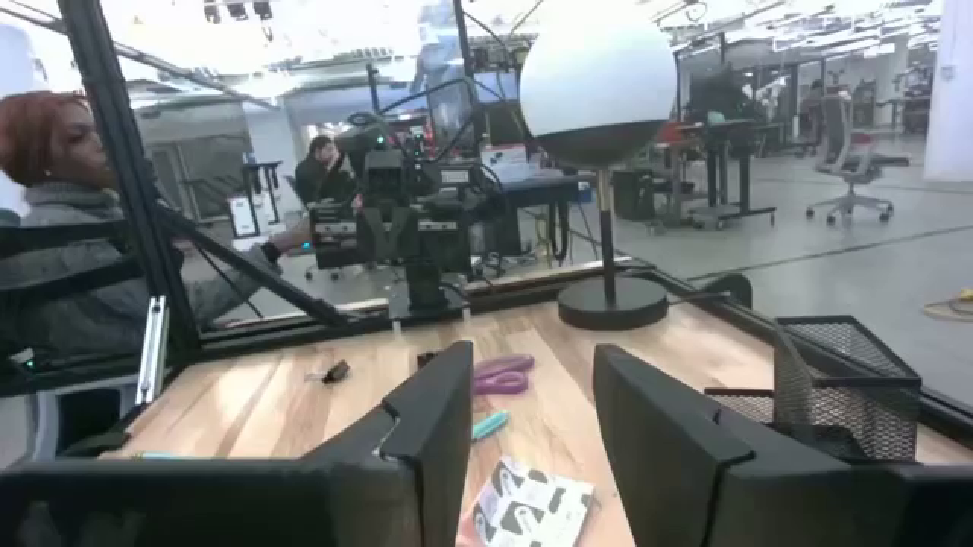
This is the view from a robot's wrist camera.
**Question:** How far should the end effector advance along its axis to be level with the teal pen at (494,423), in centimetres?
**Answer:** roughly 28.8 cm

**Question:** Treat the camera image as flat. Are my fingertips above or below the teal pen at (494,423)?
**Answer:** above

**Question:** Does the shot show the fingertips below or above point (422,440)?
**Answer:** above

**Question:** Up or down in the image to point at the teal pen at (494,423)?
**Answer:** down

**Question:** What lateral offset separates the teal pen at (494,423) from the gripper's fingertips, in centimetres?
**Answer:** left: 0.6 cm

